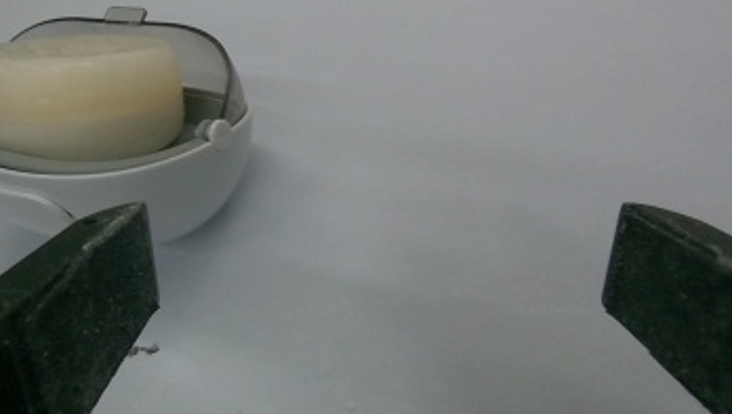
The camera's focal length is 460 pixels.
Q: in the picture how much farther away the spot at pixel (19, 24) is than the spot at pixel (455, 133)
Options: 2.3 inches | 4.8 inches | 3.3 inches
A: 4.8 inches
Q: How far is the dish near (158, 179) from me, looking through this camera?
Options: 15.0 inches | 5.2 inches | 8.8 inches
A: 5.2 inches
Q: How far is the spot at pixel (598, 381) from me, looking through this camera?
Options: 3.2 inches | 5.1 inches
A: 5.1 inches
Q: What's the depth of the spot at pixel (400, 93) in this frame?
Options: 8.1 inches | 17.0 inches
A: 8.1 inches
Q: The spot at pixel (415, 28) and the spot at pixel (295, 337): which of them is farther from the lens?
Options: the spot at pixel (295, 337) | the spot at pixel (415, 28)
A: the spot at pixel (415, 28)
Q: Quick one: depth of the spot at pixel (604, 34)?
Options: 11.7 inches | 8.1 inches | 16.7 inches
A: 8.1 inches
